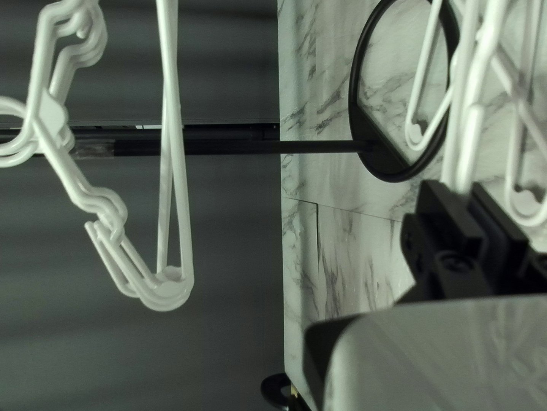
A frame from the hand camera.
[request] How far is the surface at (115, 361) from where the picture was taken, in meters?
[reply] 0.753 m.
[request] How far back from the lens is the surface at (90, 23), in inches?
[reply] 9.4 in.
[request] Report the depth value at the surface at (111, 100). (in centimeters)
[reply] 72.7 cm.
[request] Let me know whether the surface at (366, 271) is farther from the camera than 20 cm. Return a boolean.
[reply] True
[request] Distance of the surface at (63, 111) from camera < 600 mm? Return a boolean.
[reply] True
